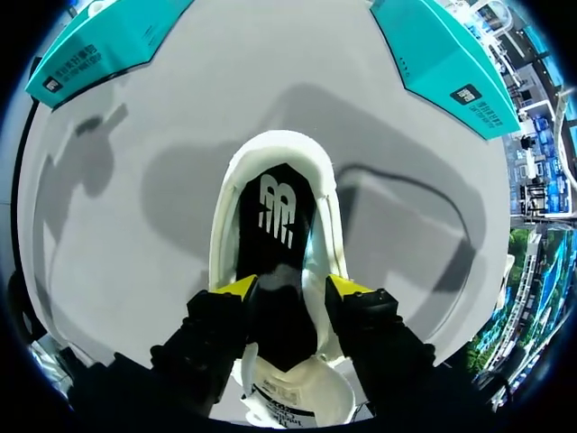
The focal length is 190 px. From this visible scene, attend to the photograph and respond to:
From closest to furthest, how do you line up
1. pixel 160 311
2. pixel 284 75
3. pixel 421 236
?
pixel 160 311 < pixel 284 75 < pixel 421 236

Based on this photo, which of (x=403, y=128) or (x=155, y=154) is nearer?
(x=155, y=154)

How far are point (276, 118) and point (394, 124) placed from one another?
16.4 cm

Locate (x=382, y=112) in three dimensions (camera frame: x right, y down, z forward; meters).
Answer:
(0.125, -0.133, 0.220)

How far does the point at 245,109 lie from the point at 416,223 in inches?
10.30

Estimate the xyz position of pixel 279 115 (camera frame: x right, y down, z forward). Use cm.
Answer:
(-1.4, -10.4, 19.5)

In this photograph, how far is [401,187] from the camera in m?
0.220

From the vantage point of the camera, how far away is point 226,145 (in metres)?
0.184

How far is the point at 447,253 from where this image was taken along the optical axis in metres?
0.238

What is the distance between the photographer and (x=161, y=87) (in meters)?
0.169

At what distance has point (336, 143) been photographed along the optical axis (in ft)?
0.673

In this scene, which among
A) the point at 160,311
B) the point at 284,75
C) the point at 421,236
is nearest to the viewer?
the point at 160,311

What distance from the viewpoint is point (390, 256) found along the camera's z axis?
0.702 feet

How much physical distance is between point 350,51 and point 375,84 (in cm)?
7.1

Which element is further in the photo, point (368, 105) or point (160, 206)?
point (368, 105)

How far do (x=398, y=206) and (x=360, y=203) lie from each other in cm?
5.9

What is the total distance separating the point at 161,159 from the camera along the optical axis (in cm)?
17.1

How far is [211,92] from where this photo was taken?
0.596ft

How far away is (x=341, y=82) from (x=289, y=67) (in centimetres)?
7.1

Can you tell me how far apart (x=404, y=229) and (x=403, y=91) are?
0.731 ft

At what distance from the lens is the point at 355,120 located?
8.32 inches

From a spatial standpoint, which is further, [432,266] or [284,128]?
[432,266]

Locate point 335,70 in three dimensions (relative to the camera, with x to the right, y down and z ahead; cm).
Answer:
(6.0, -19.1, 21.0)
